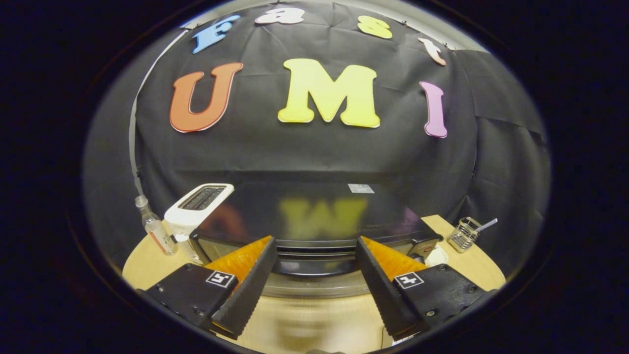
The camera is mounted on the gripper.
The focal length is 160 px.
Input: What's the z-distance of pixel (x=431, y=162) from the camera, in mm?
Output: about 564 mm
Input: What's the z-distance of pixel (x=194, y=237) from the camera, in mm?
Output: about 128 mm
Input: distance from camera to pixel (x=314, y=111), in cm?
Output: about 46.3 cm
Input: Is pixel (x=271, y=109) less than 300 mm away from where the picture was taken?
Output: no
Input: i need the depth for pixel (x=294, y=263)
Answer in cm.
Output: about 13.8 cm
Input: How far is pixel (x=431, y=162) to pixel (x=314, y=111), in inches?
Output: about 21.5 in
